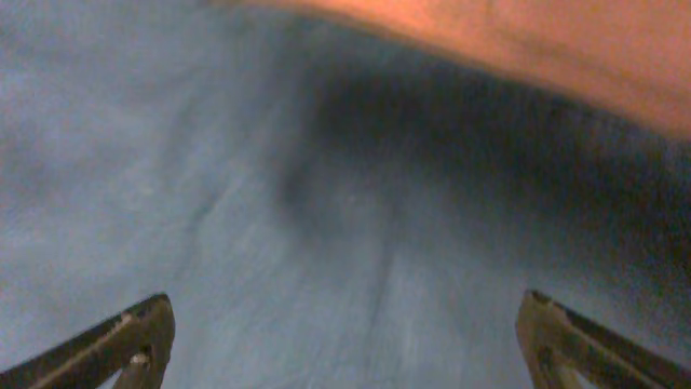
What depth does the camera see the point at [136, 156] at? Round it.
0.16 m
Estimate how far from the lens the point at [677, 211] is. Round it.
0.14 m
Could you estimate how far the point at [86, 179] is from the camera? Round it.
0.16 m
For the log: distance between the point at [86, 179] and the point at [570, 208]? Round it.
0.21 m
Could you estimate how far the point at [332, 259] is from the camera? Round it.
0.15 m
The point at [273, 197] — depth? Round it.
0.15 m
